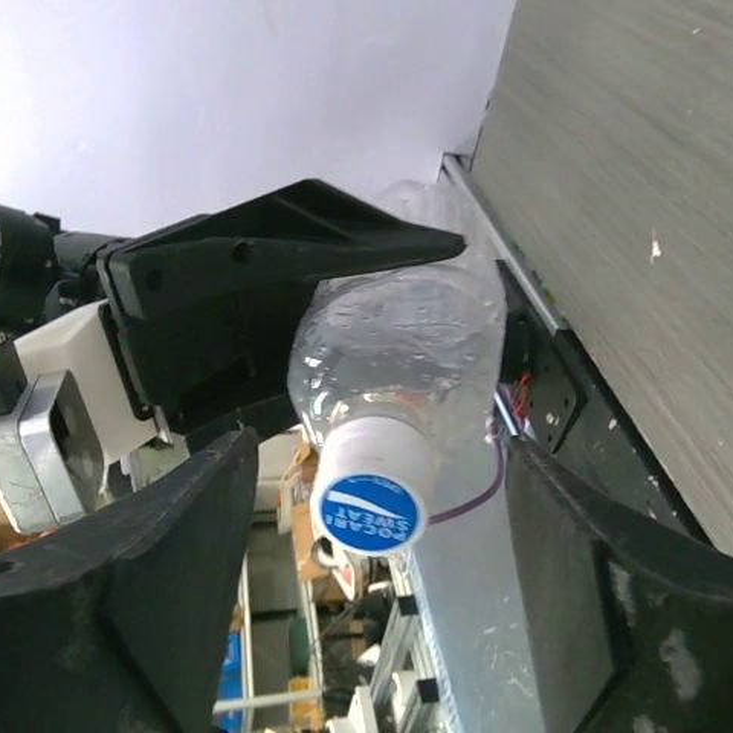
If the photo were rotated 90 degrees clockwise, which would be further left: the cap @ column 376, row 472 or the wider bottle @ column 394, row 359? the cap
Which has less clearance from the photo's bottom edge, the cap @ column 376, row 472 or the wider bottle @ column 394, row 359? the cap
